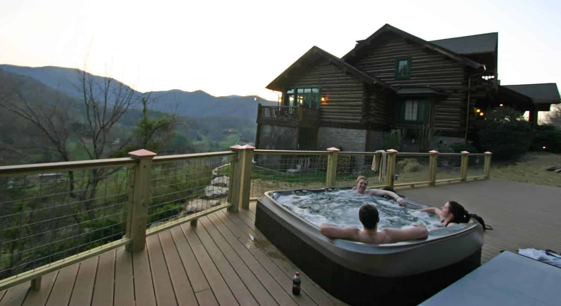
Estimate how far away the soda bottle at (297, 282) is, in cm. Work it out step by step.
Opposite edges: (297, 271), (296, 295)
Real size ≈ 19.6 cm
Apparent size = sqrt((297 - 296)^2 + (295 - 271)^2) = 24 px
Focal length ≈ 280 px
Distance from the camera = focal length * real size / apparent size = 280 * 19.6 / 24 = 228.7 cm
